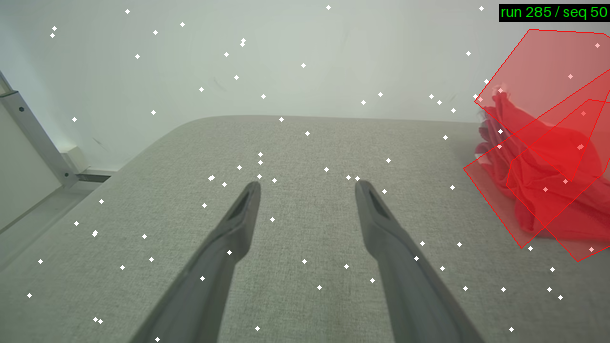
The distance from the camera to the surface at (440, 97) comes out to 56cm.
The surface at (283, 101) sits 60cm from the camera.
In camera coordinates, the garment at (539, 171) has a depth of 20cm.
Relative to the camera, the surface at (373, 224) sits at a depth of 8cm.
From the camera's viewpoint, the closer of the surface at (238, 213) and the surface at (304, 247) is the surface at (238, 213).
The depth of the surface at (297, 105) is 61cm.
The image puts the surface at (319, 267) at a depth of 19cm.
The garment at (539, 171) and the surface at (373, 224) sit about 22cm from each other.
